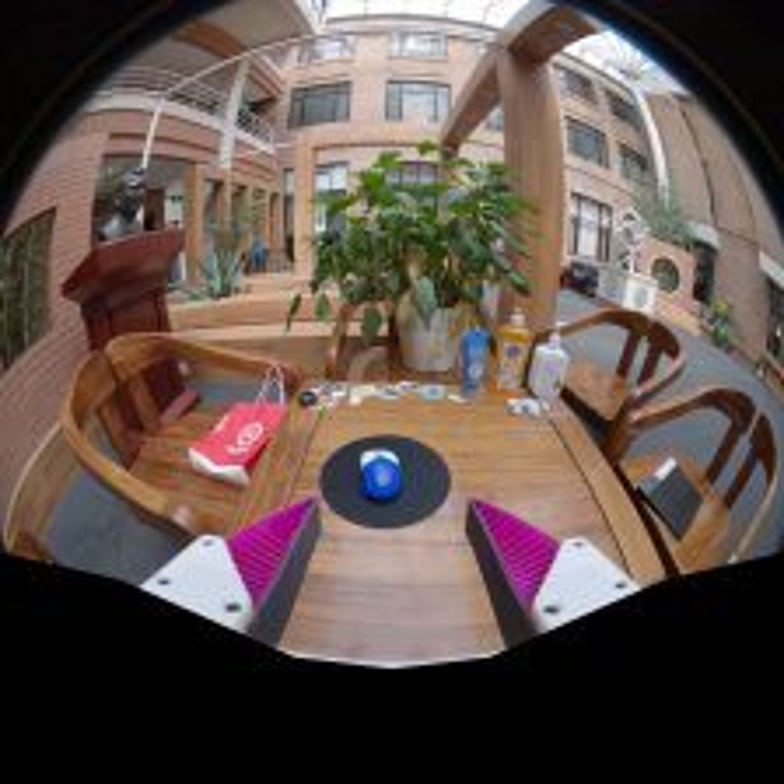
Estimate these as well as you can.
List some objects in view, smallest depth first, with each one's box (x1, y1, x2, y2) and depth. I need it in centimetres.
1. blue computer mouse: [360, 452, 402, 500], 44.7 cm
2. round black mat: [322, 434, 452, 528], 48.5 cm
3. yellow bottle: [490, 308, 532, 399], 65.4 cm
4. blue tube: [462, 329, 490, 396], 67.5 cm
5. white pump bottle: [528, 332, 570, 399], 68.8 cm
6. red shopping bag: [189, 402, 287, 486], 76.5 cm
7. wooden chair: [560, 308, 686, 452], 106.0 cm
8. wooden chair: [326, 304, 497, 385], 131.5 cm

